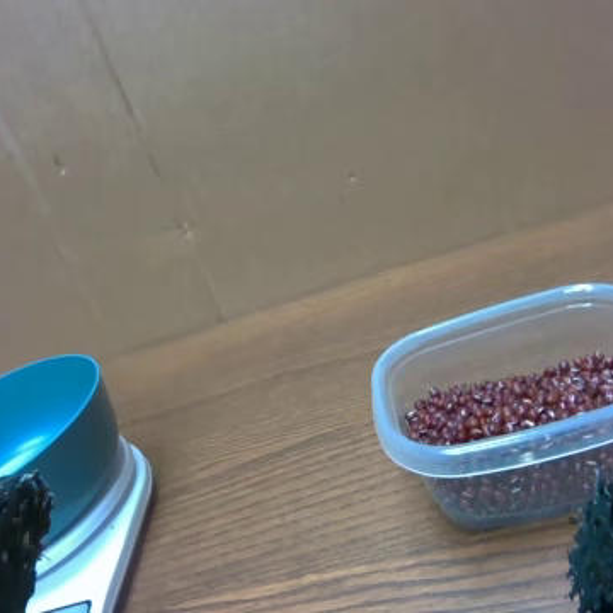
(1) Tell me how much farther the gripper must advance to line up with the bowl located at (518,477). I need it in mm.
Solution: That'd be 131 mm.
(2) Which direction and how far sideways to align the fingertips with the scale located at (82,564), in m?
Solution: 0.148 m left.
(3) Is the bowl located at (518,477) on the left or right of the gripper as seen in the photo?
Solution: The answer is right.
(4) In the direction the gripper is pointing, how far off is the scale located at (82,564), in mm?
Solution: Estimated 170 mm.
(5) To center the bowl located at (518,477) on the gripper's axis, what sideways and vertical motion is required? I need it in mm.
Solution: You'd move 93 mm right and 111 mm down.
